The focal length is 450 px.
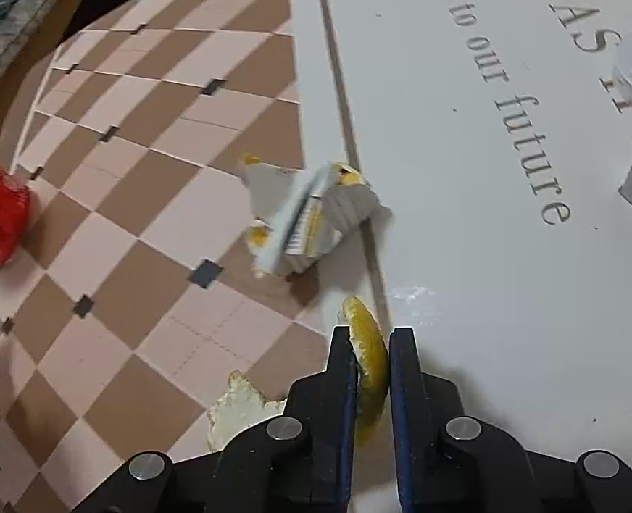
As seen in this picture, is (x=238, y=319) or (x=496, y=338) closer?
(x=496, y=338)

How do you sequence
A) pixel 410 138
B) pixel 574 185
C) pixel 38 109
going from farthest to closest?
pixel 38 109, pixel 410 138, pixel 574 185

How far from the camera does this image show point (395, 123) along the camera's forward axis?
0.20 meters

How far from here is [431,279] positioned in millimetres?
164

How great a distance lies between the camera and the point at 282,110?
22.4 centimetres

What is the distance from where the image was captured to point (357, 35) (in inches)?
9.04

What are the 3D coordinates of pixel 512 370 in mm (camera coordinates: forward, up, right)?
(141, -41, 67)

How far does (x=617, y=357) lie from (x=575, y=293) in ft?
0.10

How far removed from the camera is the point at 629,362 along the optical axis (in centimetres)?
12.6

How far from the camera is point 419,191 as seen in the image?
0.591 ft

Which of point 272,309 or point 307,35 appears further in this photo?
point 307,35

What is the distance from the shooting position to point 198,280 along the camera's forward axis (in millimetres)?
200

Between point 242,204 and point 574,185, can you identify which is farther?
point 242,204

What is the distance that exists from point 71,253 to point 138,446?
0.12 meters

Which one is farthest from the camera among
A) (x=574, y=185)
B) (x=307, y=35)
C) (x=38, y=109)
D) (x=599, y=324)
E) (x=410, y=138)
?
(x=38, y=109)

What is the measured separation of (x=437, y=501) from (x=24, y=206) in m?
0.31

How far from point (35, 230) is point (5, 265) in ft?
0.13

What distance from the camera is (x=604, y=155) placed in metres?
0.16

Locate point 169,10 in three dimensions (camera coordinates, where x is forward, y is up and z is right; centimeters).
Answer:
(31.9, 20.0, -12.8)

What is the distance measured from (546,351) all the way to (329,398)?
0.09 metres

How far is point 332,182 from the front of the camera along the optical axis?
16.5 cm

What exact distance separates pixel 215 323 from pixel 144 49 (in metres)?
0.24

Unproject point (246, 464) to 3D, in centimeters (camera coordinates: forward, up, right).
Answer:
(7.0, -3.5, -1.2)
